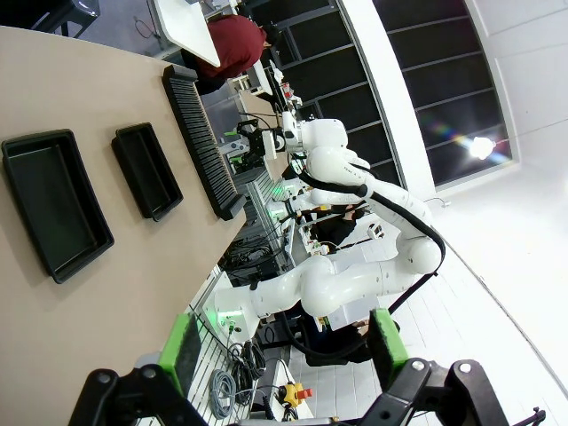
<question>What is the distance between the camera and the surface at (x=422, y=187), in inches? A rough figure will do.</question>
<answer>204 inches</answer>
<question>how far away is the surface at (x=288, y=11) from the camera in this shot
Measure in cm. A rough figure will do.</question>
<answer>468 centimeters</answer>
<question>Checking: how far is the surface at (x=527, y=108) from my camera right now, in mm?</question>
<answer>3760 millimeters</answer>
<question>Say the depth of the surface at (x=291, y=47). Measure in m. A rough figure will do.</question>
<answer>4.90 meters</answer>
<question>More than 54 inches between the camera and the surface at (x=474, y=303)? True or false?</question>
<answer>True</answer>
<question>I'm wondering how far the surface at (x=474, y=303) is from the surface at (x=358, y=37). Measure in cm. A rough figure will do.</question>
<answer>429 centimeters</answer>
